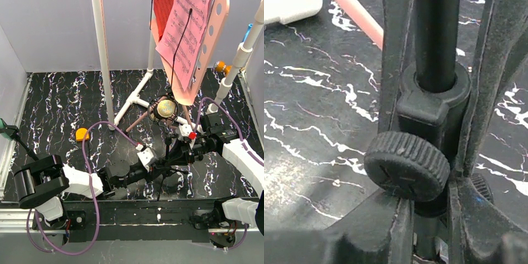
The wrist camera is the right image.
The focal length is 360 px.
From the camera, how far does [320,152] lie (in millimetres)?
298

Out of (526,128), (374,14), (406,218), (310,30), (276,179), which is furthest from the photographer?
(374,14)

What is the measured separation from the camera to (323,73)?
350 millimetres

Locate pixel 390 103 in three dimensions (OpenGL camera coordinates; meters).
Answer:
(-0.001, 0.008, -0.105)

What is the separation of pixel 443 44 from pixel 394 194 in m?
0.04

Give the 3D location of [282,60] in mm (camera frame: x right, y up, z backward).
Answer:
(-108, 70, -357)

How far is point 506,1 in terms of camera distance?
0.09 m

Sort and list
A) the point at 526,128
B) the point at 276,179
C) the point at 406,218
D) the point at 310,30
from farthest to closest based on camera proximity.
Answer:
the point at 310,30
the point at 526,128
the point at 276,179
the point at 406,218

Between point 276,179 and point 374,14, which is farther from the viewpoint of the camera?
point 374,14

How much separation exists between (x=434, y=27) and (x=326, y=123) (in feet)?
0.82

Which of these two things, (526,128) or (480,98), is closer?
(480,98)

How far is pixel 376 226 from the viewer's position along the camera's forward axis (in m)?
0.08

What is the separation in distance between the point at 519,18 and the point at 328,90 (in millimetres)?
263

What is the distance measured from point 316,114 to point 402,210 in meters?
0.24

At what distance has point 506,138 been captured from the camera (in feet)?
1.04

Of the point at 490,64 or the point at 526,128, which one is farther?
the point at 526,128

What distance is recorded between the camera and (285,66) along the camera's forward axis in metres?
0.35

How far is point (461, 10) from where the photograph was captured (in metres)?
0.43

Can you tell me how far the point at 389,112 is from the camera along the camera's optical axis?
106 millimetres

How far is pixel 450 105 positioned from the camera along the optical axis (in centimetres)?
8.9

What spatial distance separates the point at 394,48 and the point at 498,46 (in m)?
0.03

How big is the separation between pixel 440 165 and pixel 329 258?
5.5cm

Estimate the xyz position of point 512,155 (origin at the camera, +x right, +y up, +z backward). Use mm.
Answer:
(103, -20, -306)
